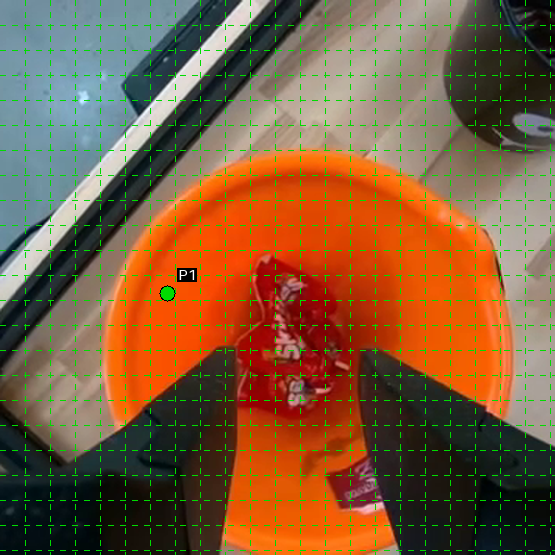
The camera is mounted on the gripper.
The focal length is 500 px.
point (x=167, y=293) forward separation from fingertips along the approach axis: 12.0 centimetres.
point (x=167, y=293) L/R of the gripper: Left.
